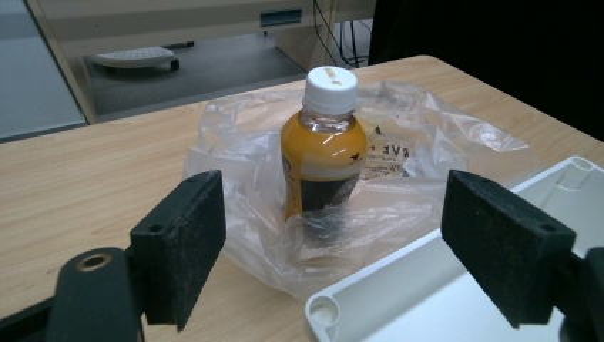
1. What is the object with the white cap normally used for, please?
Holding a drink
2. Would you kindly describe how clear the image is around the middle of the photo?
The middle of the photo is reasonably clear, though a little soft and grainy.
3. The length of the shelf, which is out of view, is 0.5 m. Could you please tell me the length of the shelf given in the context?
0.5 m
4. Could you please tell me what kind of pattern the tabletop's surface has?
Light wood grain
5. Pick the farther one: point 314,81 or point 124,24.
point 124,24
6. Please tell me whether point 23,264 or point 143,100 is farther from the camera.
point 143,100
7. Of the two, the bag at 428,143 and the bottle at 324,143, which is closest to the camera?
the bottle
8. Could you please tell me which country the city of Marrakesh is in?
Marrakesh is in Morocco.
